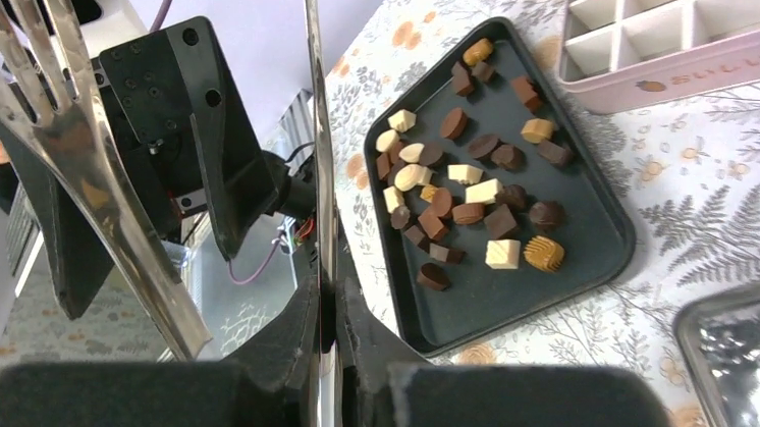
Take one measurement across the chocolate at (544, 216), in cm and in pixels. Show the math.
Real size ≈ 3.0 cm
Edge pixels: (529, 216), (564, 216)
Apparent size = 564 - 529 = 35 px
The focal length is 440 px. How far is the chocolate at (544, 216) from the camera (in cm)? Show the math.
Depth = focal length * real size / apparent size = 440 * 3.0 / 35 = 37.7 cm
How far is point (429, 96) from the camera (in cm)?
58.1
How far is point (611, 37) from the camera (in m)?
0.354
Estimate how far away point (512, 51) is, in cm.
49.4
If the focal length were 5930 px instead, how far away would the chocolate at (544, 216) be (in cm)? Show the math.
Depth = focal length * real size / apparent size = 5930 * 3.0 / 35 = 508.3 cm
